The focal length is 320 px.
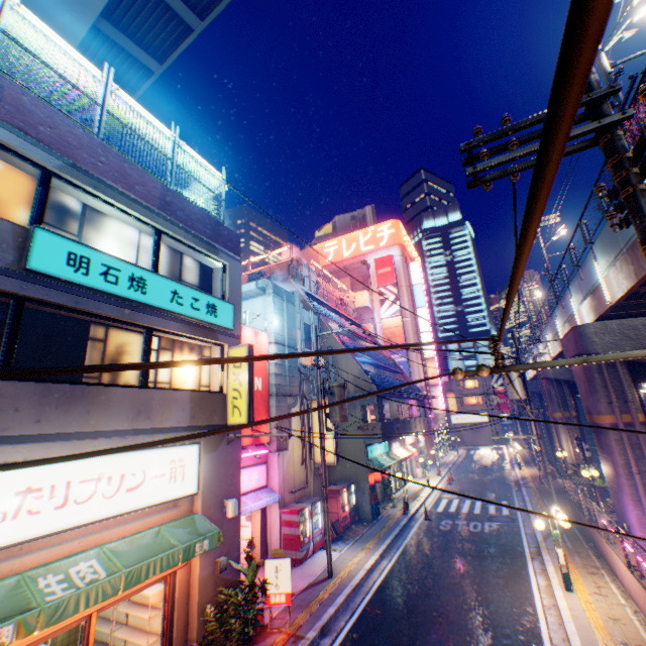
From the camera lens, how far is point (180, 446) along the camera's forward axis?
867 centimetres

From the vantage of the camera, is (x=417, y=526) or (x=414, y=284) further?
(x=414, y=284)

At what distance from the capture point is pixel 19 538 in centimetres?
557

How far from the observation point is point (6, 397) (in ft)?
18.6

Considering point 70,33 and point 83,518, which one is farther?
point 70,33

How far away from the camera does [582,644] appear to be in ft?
26.1

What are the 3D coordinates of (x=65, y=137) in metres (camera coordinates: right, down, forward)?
(-5.90, -4.24, 7.39)

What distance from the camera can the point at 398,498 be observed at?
23.3 metres

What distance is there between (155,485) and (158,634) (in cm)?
360

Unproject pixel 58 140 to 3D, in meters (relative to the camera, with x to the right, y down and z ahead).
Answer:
(-5.94, -4.09, 7.25)

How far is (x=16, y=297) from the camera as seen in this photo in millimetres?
6168

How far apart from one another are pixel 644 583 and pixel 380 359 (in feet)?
74.0

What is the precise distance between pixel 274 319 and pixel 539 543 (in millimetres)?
15242

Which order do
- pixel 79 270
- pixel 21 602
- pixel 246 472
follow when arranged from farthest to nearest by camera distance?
pixel 246 472 > pixel 79 270 > pixel 21 602

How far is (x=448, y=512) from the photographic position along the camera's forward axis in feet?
65.4

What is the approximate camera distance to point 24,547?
19.4ft

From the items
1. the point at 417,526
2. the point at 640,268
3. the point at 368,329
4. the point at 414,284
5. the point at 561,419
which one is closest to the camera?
the point at 640,268

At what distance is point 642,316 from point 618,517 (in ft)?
31.2

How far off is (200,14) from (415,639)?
26.0 meters

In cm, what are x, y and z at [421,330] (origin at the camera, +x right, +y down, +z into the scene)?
(1312, 101, 4306)

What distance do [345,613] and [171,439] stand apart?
11880 millimetres

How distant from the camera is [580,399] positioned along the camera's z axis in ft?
55.8

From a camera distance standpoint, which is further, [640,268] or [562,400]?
[562,400]
